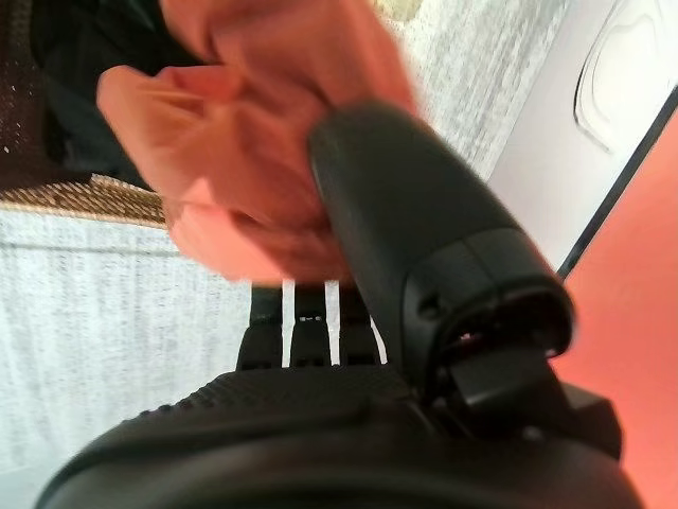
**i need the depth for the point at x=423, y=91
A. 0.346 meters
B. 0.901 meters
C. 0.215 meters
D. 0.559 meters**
B

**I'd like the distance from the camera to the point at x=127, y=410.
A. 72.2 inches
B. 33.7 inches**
B

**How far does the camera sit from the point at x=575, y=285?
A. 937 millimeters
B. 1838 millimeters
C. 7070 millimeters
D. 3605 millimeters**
B

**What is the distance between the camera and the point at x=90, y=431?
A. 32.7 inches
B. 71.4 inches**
A

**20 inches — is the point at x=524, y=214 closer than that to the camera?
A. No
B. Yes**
A

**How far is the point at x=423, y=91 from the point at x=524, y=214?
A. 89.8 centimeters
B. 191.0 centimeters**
A

